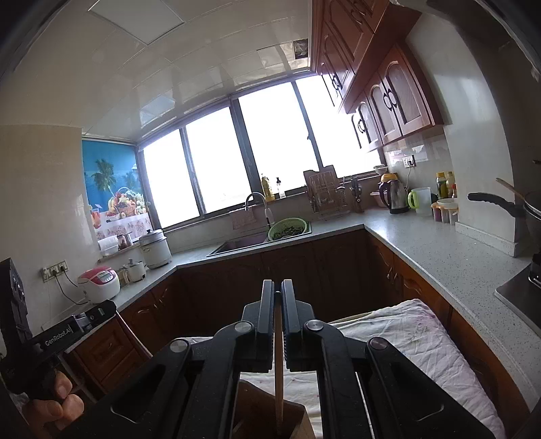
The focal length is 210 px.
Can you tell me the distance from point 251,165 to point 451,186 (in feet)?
5.752

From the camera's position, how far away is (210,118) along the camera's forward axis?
1.981 metres

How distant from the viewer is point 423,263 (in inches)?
21.73

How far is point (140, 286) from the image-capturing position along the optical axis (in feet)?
3.818

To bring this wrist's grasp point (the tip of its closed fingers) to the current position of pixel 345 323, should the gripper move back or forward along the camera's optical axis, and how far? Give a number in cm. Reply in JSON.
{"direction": "forward", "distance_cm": 37.1}

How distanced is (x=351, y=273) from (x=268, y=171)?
126.8 cm

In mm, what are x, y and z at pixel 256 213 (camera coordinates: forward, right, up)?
(1894, -172, 167)

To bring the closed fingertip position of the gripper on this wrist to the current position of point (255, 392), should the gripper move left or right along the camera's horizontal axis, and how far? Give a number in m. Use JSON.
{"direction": "left", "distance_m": 0.025}

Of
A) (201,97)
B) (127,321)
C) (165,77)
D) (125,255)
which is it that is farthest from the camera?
(201,97)

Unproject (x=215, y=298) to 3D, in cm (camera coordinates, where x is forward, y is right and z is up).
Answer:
(152.8, -46.8, -52.0)

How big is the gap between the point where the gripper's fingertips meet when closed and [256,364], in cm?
6.4

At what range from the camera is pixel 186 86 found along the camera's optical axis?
55.90 inches

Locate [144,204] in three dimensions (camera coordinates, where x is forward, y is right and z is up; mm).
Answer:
(2138, -1568, 330)

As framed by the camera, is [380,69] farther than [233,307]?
No

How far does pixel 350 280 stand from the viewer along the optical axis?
1.337 m

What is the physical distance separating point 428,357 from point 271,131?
2.118 m

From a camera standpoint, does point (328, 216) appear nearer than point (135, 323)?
No

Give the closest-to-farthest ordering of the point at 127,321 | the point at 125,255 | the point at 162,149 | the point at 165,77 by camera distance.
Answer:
the point at 127,321, the point at 165,77, the point at 125,255, the point at 162,149

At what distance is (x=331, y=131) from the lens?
184.8 cm

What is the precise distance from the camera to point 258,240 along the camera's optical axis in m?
1.720

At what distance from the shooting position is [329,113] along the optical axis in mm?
1811

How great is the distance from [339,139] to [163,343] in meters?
2.305

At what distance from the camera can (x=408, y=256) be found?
0.635m

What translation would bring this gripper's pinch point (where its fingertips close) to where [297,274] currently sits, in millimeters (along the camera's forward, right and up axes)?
(1259, 152, -251)

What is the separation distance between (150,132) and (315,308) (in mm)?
2620

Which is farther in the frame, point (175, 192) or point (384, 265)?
point (175, 192)

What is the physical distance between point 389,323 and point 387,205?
104.2 cm
